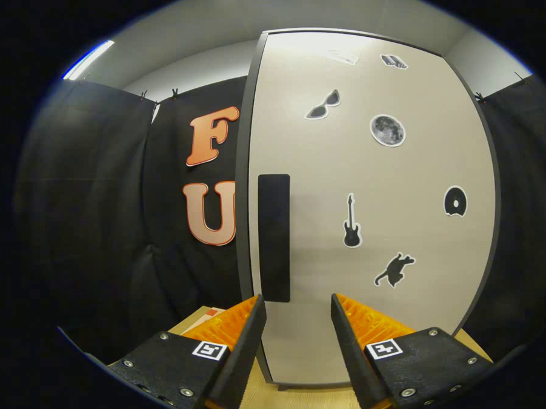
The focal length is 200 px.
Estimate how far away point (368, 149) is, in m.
0.19
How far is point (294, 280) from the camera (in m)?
0.21
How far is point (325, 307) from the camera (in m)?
0.21
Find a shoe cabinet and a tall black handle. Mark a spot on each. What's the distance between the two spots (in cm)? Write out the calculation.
Shoe cabinet: at (365, 189), depth ≈ 19.6 cm
Tall black handle: at (274, 236), depth ≈ 20.1 cm
Difference across the image ≈ 10.8 cm
Depth difference = 20.1 − 19.6 = 0.5 cm
Total distance = √(difference across the image² + depth difference²) = √(10.8² + 0.5²) = 10.8 cm
